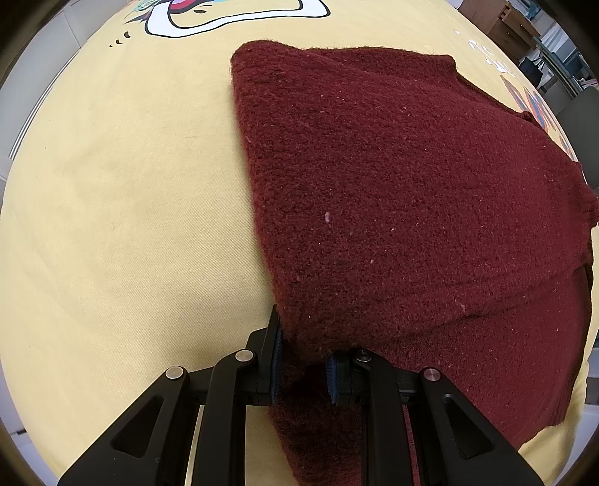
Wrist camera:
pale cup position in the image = No pale cup in view
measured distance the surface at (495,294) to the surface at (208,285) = 16cm
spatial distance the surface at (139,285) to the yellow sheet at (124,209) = 5cm
